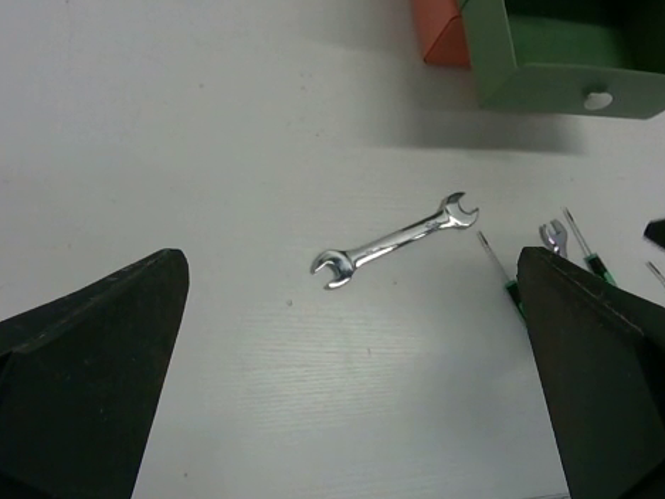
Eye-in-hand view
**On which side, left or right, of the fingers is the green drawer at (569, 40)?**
The green drawer at (569, 40)? right.

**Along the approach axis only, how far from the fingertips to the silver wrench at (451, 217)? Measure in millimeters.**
That'd be 198 millimeters.

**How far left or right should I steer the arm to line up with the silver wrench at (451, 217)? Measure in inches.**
From here, 3 inches to the right.

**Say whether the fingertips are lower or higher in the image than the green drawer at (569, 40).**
In the image, the fingertips appear lower than the green drawer at (569, 40).

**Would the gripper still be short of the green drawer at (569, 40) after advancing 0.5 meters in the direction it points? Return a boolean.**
false

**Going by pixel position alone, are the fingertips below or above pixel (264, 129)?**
The fingertips appear below pixel (264, 129) in the picture.

